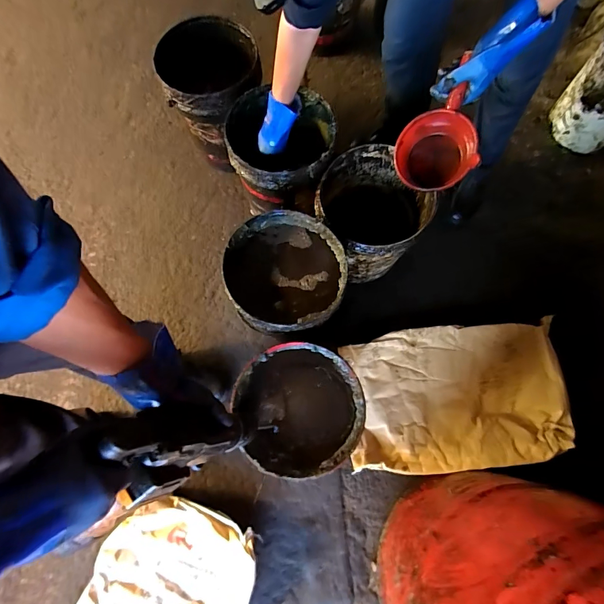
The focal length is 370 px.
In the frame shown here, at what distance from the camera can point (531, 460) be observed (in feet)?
3.474

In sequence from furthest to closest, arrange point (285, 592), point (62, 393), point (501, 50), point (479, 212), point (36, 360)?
1. point (479, 212)
2. point (62, 393)
3. point (285, 592)
4. point (501, 50)
5. point (36, 360)

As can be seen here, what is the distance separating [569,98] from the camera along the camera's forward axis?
1.352m

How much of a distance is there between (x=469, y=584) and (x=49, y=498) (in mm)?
649

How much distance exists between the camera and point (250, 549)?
1014 millimetres

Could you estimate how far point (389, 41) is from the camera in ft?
3.373

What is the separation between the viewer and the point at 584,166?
56.28 inches

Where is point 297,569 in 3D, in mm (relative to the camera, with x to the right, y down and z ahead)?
(-13, 785, 1079)

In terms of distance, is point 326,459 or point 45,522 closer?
point 45,522

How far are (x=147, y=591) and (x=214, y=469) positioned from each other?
35.2cm

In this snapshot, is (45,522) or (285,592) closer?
(45,522)

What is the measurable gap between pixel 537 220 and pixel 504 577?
1.206 m

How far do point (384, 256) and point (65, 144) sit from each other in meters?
1.660

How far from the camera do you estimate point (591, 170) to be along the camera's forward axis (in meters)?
1.416

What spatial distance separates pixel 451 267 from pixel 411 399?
1.733 feet

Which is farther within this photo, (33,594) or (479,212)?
(479,212)

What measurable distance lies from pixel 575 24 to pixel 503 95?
1.076 m

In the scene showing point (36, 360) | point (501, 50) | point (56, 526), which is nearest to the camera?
point (56, 526)

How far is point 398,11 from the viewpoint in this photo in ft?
3.123

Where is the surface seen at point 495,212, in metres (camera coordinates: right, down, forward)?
(0.743, -0.346, 1.414)

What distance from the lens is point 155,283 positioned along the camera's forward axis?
4.392 ft

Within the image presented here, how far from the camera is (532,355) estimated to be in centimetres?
118.3

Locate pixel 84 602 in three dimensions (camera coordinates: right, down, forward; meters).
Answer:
(-0.604, 0.833, 1.019)
